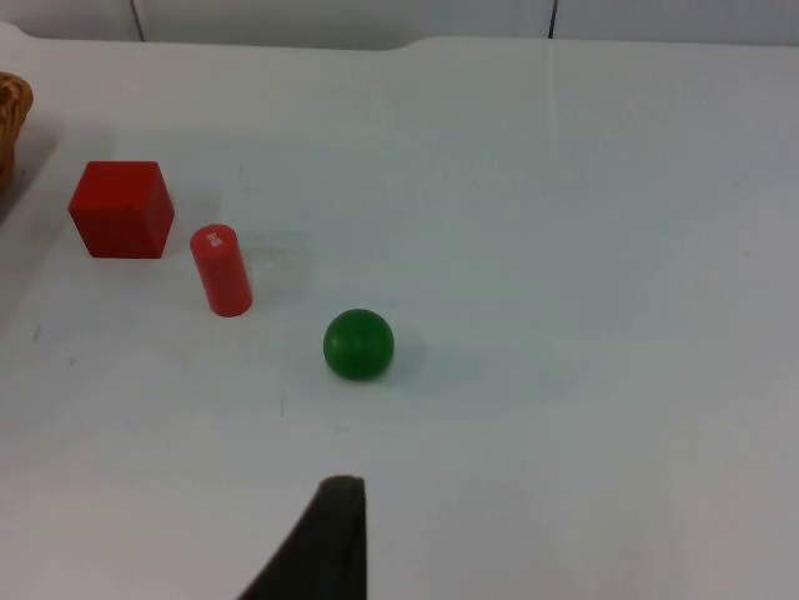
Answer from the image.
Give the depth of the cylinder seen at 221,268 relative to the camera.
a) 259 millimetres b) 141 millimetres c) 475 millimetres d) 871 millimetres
c)
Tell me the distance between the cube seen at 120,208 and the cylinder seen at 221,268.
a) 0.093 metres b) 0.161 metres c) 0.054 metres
a)
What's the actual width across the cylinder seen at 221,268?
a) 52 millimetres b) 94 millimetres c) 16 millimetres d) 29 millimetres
d)
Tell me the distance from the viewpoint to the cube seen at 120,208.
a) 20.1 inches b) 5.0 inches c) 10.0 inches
a)
